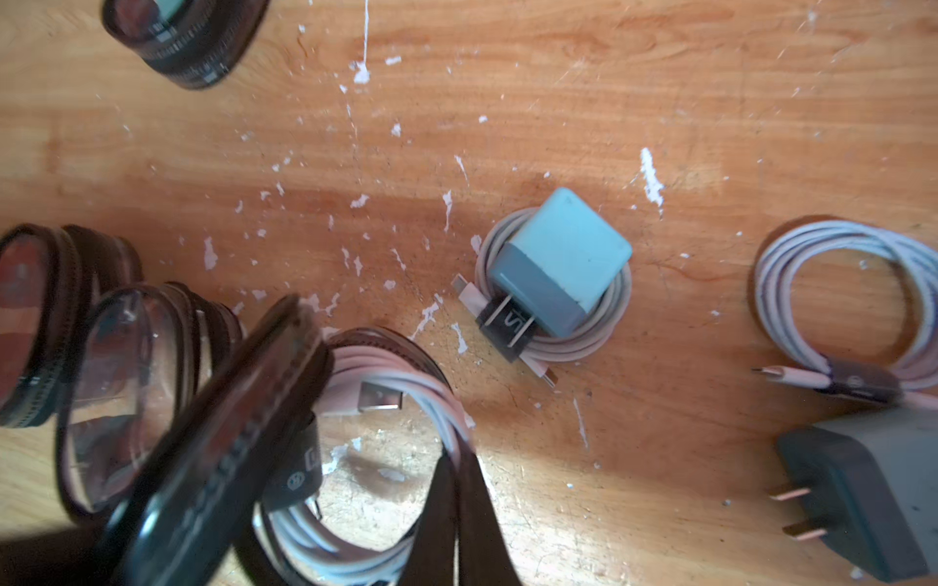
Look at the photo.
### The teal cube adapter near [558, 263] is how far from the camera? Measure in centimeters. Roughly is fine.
I'd say 13 centimeters.

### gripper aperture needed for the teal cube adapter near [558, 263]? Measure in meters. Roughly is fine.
0.05 meters or so.

